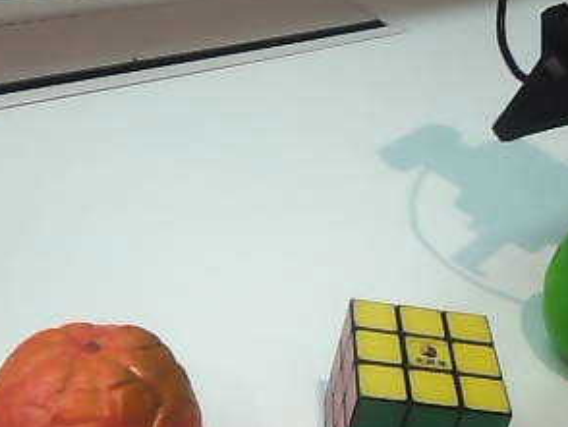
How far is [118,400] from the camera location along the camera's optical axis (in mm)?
265

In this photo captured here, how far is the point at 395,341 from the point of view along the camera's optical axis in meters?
0.327

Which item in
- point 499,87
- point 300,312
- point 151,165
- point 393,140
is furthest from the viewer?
point 499,87

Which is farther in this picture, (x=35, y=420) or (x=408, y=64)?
(x=408, y=64)

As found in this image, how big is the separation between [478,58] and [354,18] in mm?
113

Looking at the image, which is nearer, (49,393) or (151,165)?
(49,393)

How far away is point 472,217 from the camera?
52.9 centimetres

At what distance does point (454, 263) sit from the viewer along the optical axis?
19.05 inches

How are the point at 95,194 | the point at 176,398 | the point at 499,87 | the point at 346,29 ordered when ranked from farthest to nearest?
the point at 346,29 → the point at 499,87 → the point at 95,194 → the point at 176,398

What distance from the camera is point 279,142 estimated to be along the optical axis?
56.9 cm

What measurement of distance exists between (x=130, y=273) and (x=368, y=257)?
128 mm

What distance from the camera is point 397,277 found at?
464 mm

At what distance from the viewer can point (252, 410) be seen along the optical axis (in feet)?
1.192

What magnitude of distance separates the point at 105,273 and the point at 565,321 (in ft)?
0.720

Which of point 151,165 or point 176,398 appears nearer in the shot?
point 176,398

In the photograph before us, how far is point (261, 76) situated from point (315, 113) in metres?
0.059

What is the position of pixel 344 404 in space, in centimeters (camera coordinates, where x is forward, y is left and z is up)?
(32.3, -2.3, -7.2)

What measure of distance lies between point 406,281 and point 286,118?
0.180 metres

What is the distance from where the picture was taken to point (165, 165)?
1.706 feet

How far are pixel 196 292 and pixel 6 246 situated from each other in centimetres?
9.4

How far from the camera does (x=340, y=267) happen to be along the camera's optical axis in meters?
0.463

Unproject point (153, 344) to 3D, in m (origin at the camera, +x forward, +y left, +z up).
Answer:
(0.294, 0.044, -0.044)

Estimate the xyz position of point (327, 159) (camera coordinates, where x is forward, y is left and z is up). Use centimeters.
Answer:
(56.0, -2.8, 3.4)
